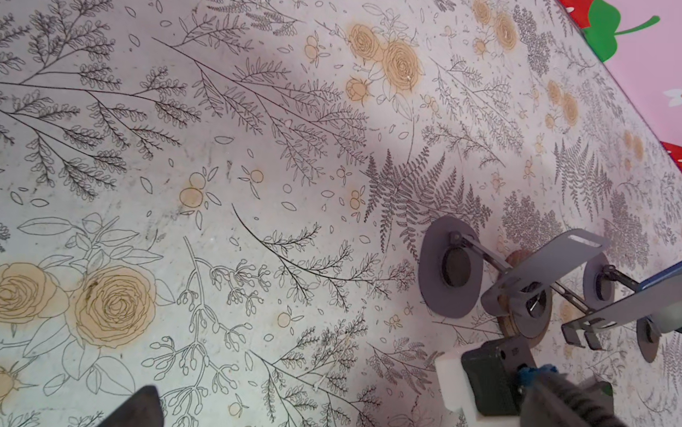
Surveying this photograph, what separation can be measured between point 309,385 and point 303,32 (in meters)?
0.233

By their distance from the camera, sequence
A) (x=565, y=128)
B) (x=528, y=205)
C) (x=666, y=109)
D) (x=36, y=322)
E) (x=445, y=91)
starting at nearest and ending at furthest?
(x=36, y=322), (x=445, y=91), (x=528, y=205), (x=565, y=128), (x=666, y=109)

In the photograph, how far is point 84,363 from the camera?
0.621 ft

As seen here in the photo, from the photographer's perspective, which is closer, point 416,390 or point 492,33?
point 416,390

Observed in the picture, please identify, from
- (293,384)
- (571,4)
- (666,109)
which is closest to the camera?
(293,384)

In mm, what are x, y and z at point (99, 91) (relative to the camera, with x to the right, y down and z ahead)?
(-130, -62, 196)

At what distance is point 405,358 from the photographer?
30.0cm

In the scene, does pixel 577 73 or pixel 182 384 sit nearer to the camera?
pixel 182 384

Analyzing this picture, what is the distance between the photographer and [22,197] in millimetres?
178

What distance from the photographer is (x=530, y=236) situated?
0.405 m

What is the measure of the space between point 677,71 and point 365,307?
0.626m

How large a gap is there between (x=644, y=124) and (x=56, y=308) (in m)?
0.796

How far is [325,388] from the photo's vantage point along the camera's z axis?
0.261 meters

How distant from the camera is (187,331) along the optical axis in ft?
0.707

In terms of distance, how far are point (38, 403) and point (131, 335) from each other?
0.045 m

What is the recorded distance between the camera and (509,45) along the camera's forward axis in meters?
0.404

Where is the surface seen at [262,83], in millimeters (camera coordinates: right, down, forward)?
(-54, -82, 245)

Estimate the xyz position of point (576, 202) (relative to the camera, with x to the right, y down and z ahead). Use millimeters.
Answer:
(301, -14, 464)

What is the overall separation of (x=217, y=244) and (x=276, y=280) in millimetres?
44

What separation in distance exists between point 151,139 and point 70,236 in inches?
2.42

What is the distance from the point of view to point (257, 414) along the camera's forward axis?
0.772 ft

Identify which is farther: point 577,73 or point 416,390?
point 577,73

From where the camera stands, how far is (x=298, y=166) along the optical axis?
257mm
